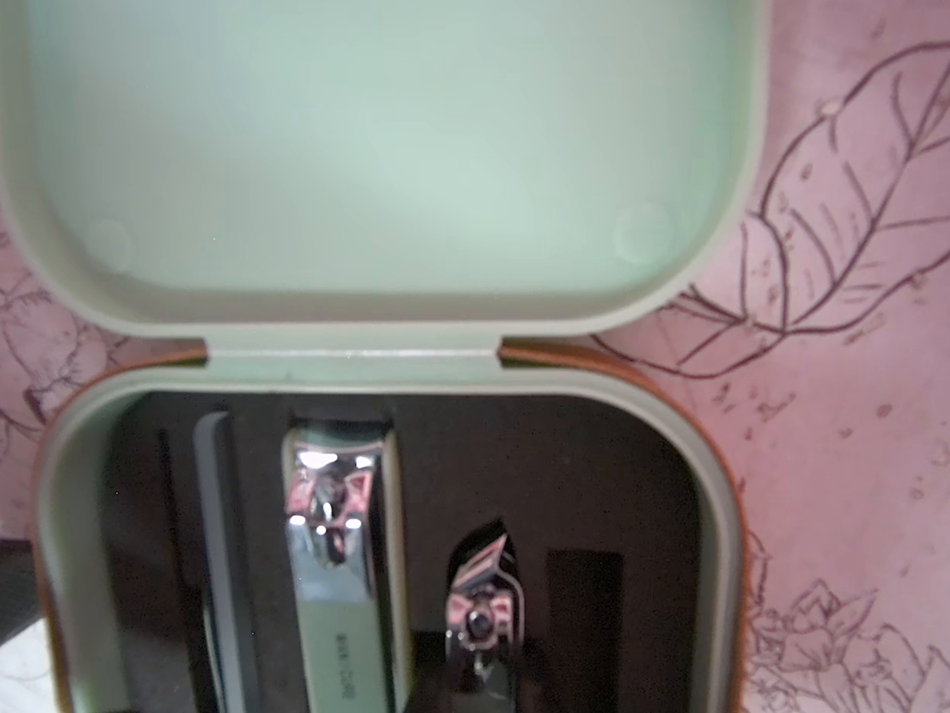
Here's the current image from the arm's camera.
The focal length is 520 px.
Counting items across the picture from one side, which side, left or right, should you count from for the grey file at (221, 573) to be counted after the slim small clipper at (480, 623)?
right
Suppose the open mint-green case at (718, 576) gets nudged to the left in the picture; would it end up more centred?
yes
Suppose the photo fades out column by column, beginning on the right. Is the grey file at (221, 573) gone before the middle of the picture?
no
